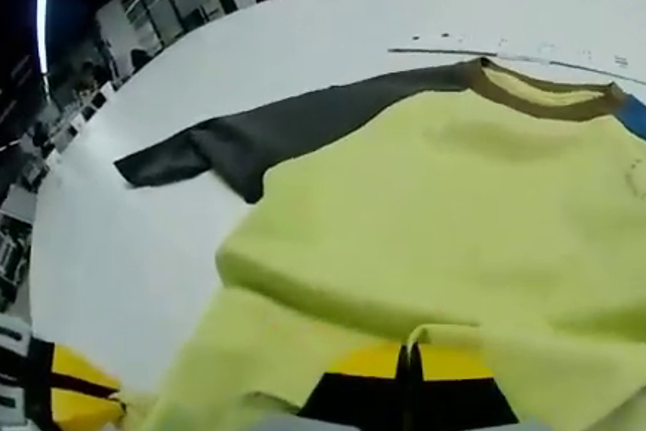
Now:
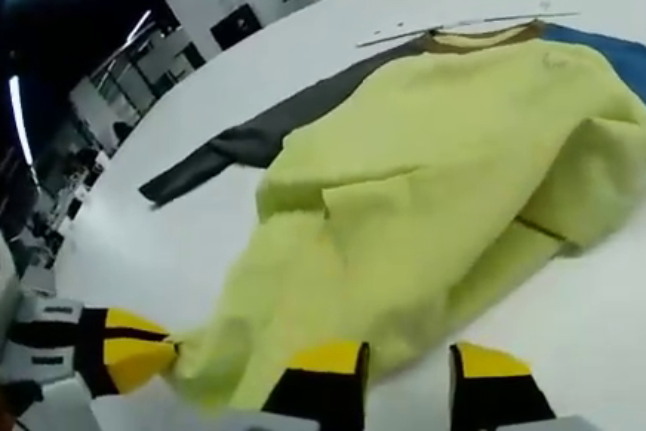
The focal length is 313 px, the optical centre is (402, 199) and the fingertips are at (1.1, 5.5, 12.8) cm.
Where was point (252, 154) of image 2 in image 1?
[230, 168]
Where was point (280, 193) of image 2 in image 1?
[245, 269]
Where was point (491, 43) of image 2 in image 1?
[554, 104]
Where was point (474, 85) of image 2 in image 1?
[525, 169]
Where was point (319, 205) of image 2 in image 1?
[291, 299]
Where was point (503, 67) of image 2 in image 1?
[566, 153]
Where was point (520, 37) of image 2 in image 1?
[591, 107]
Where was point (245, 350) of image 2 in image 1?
out of view
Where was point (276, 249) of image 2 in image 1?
[236, 336]
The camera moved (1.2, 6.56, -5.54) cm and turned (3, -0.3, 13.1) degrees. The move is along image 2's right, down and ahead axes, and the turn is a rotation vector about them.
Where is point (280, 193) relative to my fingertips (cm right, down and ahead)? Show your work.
Same point in image 1: (245, 269)
Lens distortion: too large to triangulate
Depth ≈ 20.0 cm
Right of the camera ≈ -8.2 cm
Down from the camera ≈ -0.4 cm
Offset = (right, down, depth) - fingertips = (-8.2, -0.4, 20.0) - (1.1, 5.5, 12.8) = (-9.3, -5.9, 7.2) cm
Between the fingers? no
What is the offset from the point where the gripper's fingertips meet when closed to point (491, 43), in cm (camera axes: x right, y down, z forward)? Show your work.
Same point in image 1: (554, 104)
Lens distortion: too large to triangulate
Depth ≈ 26.5 cm
Right of the camera ≈ 8.5 cm
Down from the camera ≈ -15.0 cm
Offset = (right, down, depth) - fingertips = (8.5, -15.0, 26.5) - (1.1, 5.5, 12.8) = (7.4, -20.5, 13.7) cm
Between the fingers? no
